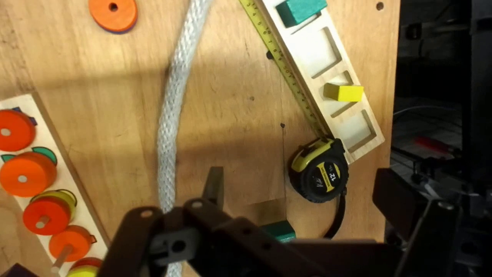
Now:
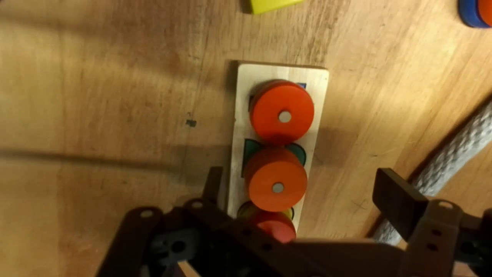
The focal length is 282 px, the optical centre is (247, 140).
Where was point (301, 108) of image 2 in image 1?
[15, 123]
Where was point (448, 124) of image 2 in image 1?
[157, 97]
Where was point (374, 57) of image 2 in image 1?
[68, 74]
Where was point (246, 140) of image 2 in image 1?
[2, 156]
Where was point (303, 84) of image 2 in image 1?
[17, 107]
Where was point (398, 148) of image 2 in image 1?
[133, 125]
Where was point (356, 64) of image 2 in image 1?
[59, 82]
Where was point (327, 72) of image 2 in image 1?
[29, 95]
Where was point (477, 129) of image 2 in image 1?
[166, 93]
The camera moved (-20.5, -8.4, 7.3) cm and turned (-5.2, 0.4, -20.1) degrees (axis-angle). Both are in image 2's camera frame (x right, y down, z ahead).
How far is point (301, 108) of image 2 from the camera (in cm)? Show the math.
In image 1: (15, 123)
Lens distortion: small
Corrected for the turn = (15, 123) rotated by (5.2, -0.4, 20.1) degrees = (31, 16)
Shift in x = 31 − 301 = -270 px
Pixels from centre = 31 − 247 = -216 px
Depth = (focal length × move right − pixels from centre × move ahead) / shift = (282 × (-20.5) − (-216) × 7.3) / (-270) = (-5781 − (-1576.8)) / (-270) = -4204.2 / (-270) = 15.6 cm
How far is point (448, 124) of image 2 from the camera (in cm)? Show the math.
In image 1: (157, 97)
Lens distortion: small
Corrected for the turn = (157, 97) rotated by (5.2, -0.4, 20.1) degrees = (178, 41)
Shift in x = 178 − 448 = -270 px
Pixels from centre = 178 − 247 = -69 px
Depth = (focal length × move right − pixels from centre × move ahead) / shift = (282 × (-20.5) − (-69) × 7.3) / (-270) = (-5781 − (-503.7)) / (-270) = -5277.3 / (-270) = 19.5 cm
